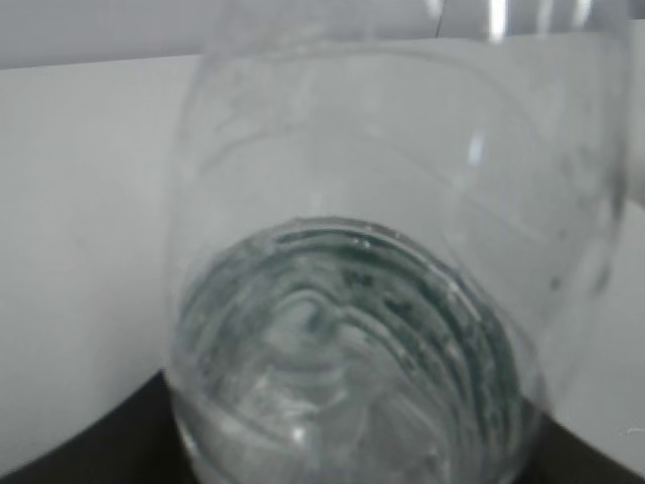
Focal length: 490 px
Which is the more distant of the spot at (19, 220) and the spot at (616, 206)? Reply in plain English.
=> Probably the spot at (616, 206).
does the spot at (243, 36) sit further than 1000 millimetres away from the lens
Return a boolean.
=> false
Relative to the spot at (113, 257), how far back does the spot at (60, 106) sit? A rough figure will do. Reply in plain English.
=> Estimated 92 millimetres.
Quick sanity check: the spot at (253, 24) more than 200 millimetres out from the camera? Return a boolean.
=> true
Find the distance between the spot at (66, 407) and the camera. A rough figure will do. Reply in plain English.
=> Estimated at 153 millimetres.
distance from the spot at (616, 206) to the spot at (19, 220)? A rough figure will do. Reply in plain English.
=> It comes to 316 millimetres.
